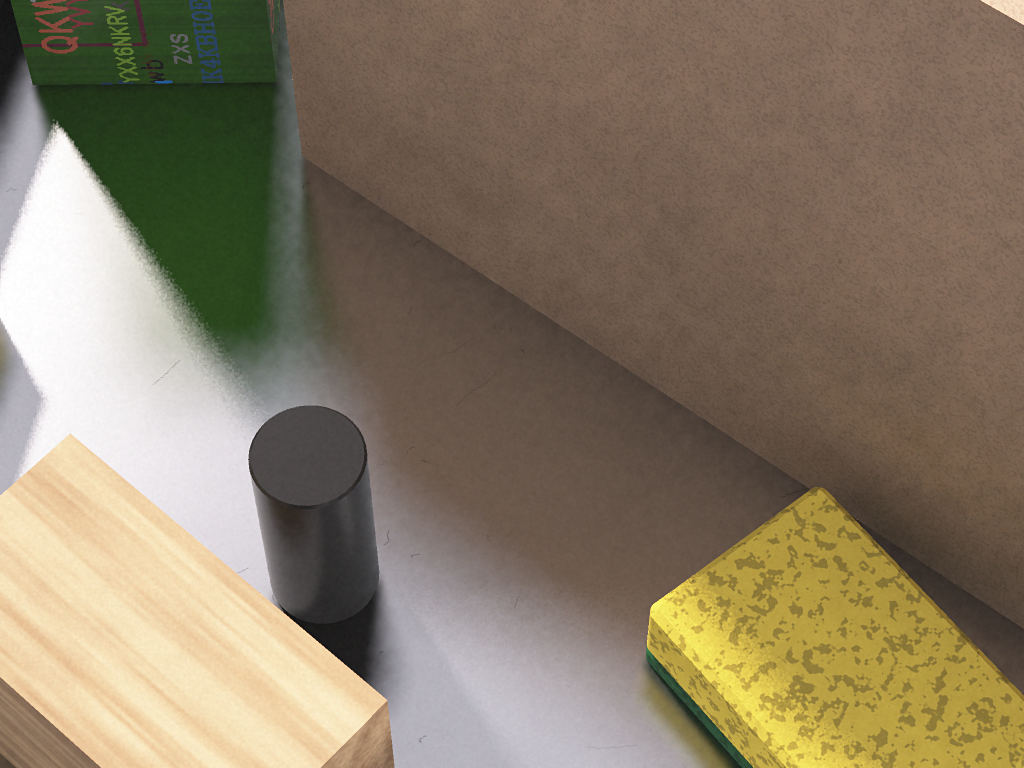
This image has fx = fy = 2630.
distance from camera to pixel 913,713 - 64.3 cm
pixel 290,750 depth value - 58.8 cm
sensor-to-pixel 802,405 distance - 67.7 cm
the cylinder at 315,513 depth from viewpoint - 63.4 cm
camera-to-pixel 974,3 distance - 51.5 cm
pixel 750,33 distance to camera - 57.2 cm
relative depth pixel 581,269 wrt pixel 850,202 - 10.7 cm
